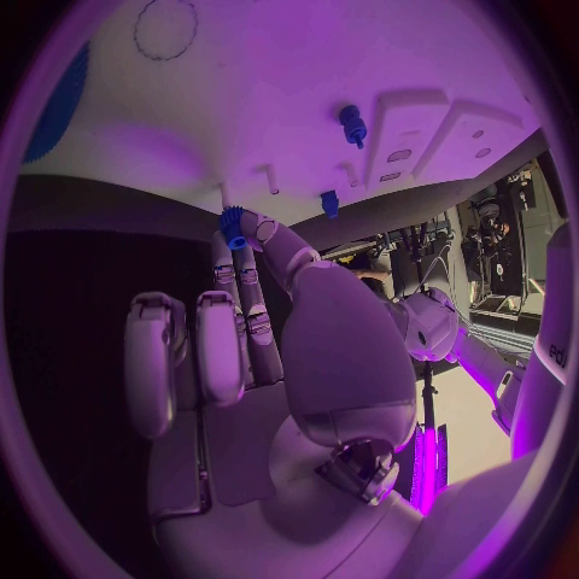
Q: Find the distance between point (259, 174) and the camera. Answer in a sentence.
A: The z-distance from the camera to point (259, 174) is 12.0 cm.
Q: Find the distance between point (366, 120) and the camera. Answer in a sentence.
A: The z-distance from the camera to point (366, 120) is 7.8 cm.
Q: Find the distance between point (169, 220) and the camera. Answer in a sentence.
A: The z-distance from the camera to point (169, 220) is 14.3 cm.
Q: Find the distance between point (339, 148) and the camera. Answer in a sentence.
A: The z-distance from the camera to point (339, 148) is 10.7 cm.
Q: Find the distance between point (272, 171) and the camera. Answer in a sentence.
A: The z-distance from the camera to point (272, 171) is 11.5 cm.
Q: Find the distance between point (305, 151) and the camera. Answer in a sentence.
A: The z-distance from the camera to point (305, 151) is 10.5 cm.
